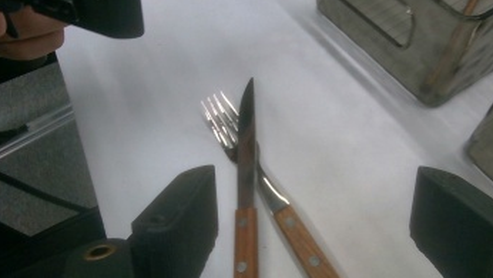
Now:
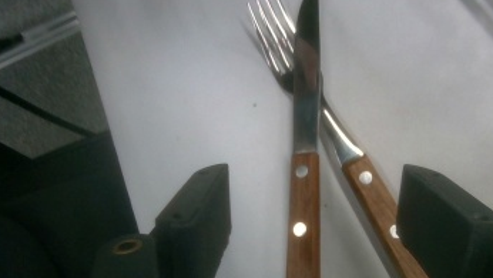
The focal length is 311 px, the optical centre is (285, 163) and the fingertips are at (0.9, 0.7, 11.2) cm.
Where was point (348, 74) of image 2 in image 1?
[279, 143]
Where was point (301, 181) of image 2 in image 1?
[242, 229]
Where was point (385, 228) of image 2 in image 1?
[305, 259]
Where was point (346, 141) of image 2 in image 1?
[276, 194]
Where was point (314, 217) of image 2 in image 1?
[252, 256]
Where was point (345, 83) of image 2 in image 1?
[277, 150]
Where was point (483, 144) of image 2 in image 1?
[382, 188]
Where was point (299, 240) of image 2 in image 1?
[241, 275]
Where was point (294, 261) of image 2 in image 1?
out of view
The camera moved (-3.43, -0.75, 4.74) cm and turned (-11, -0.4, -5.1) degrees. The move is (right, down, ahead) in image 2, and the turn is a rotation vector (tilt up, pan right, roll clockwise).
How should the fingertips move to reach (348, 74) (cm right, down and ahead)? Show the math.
In image 1: (279, 143)
Lens distortion: small
Without the rotation = (279, 143) rotated by (11, 0.4, 5.1) degrees = (286, 81)
Shift in x = 286 - 348 = -62 px
Pixels from centre = 286 - 285 = 1 px
Depth = (focal length * move right - pixels from centre * move ahead) / shift = (311 * (-3.43) - 1 * 4.74) / (-62) = (-1066.73 - 4.74) / (-62) = -1071.47 / (-62) = 17.3 cm
Right of the camera = (x - centre x) * depth / focal length = (348 - 285) * 17.3 / 311 = 3.5 cm
Down from the camera = (y - centre y) * depth / focal length = (74 - 163) * 17.3 / 311 = -5.0 cm
Offset = (right, down, depth) - fingertips = (3.5, -5.0, 17.3) - (0.9, 0.7, 11.2) = (2.6, -5.7, 6.1) cm
Is that point where the fingertips would close? no
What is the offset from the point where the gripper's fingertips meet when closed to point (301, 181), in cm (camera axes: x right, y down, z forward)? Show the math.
In image 1: (242, 229)
Lens distortion: small
Without the rotation = (242, 229) rotated by (11, 0.4, 5.1) degrees = (242, 165)
Shift in x = 242 - 301 = -59 px
Pixels from centre = 242 - 285 = -43 px
Depth = (focal length * move right - pixels from centre * move ahead) / shift = (311 * (-3.43) - (-43) * 4.74) / (-59) = (-1066.73 - (-203.82)) / (-59) = -862.91 / (-59) = 14.6 cm
Right of the camera = (x - centre x) * depth / focal length = (301 - 285) * 14.6 / 311 = 0.8 cm
Down from the camera = (y - centre y) * depth / focal length = (181 - 163) * 14.6 / 311 = 0.8 cm
Offset = (right, down, depth) - fingertips = (0.8, 0.8, 14.6) - (0.9, 0.7, 11.2) = (-0.1, 0.1, 3.4) cm
Is that point where the fingertips would close? no
